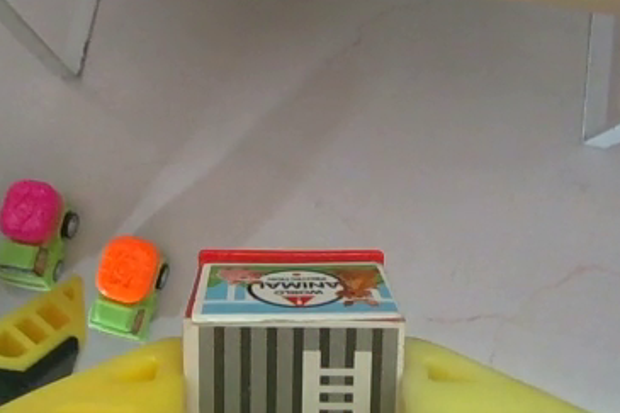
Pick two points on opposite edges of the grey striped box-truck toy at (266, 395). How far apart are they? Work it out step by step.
Actual size ~ 2.4 cm
Edge pixels: (187, 395), (398, 395)
Apparent size = 398 - 187 = 211 px
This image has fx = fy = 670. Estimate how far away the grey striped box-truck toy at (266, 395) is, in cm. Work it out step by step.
Depth = focal length * actual size / apparent size = 670 * 2.4 / 211 = 7.6 cm
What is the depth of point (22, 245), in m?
0.32
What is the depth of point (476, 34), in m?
0.36
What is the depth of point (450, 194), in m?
0.34
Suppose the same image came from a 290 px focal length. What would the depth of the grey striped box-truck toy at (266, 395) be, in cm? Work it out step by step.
Depth = focal length * actual size / apparent size = 290 * 2.4 / 211 = 3.3 cm
